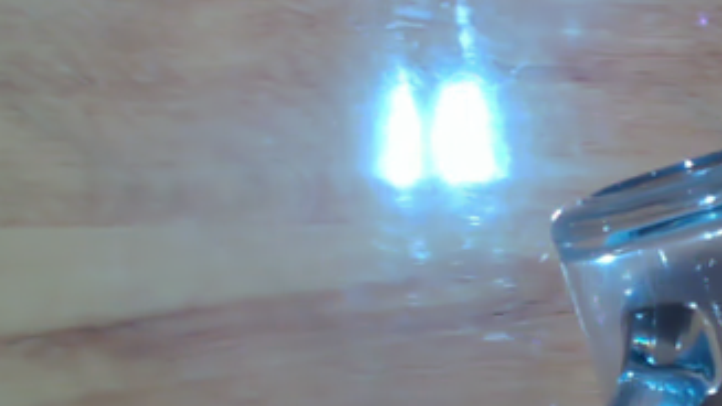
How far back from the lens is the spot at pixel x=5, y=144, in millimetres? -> 412 mm
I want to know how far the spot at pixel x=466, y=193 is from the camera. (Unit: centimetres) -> 37.7 cm
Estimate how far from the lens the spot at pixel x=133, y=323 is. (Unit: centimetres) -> 39.8 cm
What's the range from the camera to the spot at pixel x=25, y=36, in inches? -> 16.3 in
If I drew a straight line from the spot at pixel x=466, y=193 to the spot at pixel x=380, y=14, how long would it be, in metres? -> 0.076 m
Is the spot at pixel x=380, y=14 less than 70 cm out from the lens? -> yes
